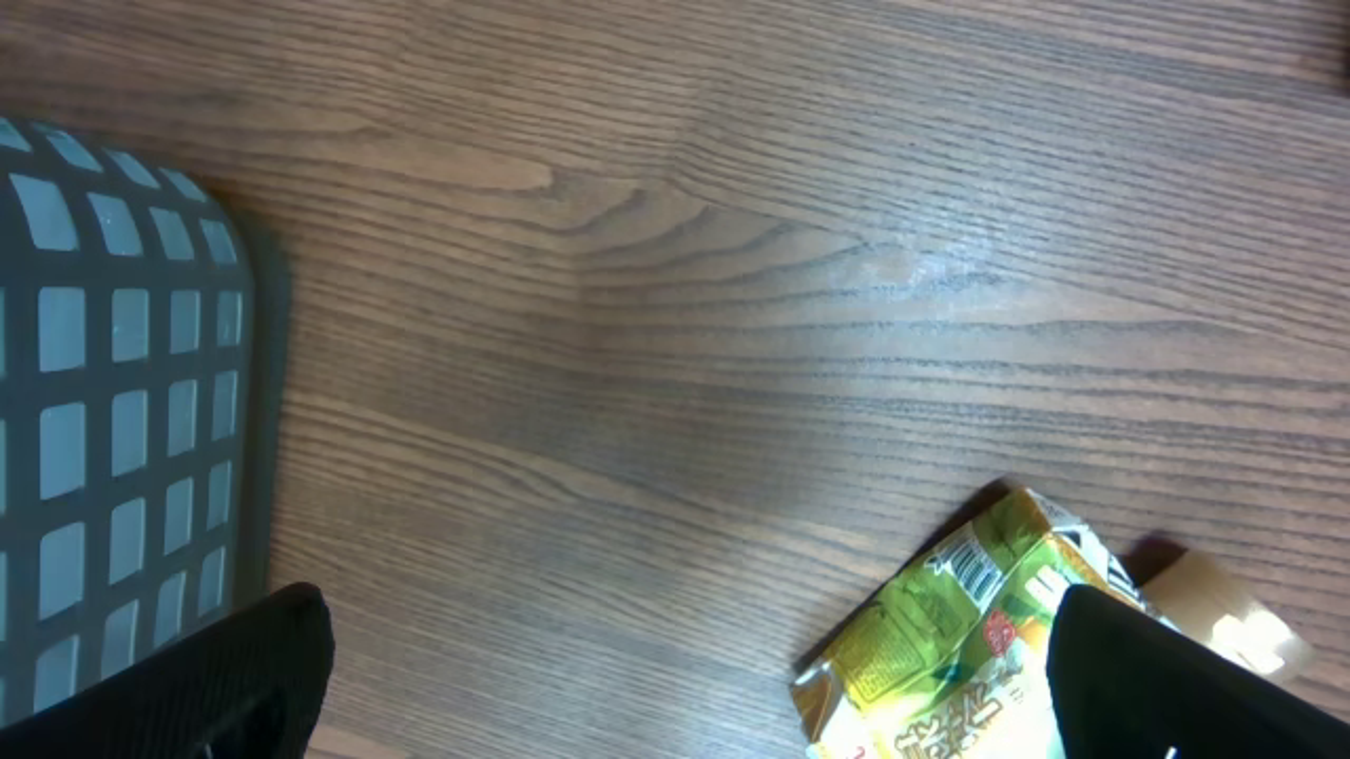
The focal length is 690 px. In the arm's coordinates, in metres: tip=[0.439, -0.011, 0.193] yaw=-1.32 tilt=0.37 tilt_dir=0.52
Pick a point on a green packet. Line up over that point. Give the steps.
Green packet: pixel (924, 686)
Spot straight below the gripper: (722, 412)
Gap right in the picture ≈ 0.079 m
Gap up in the picture ≈ -0.097 m
Picture right, in the arm's axes = (cos(yaw), sin(yaw)) = (cos(-1.32), sin(-1.32)) = (0.248, -0.969)
Picture up, in the arm's axes = (-sin(yaw), cos(yaw)) = (0.969, 0.248)
Move = gap right × picture right + gap up × picture up = 0.079 × (0.248, -0.969) + (-0.097) × (0.969, 0.248) = (-0.074, -0.101) m
New position = tip + move = (0.439, -0.011) + (-0.074, -0.101) = (0.365, -0.112) m
Distance to move = √((-0.074)² + (-0.101)²) = 0.125 m
Lined up already (within 0.02 m)? 0.125 ≥ 0.02, so no
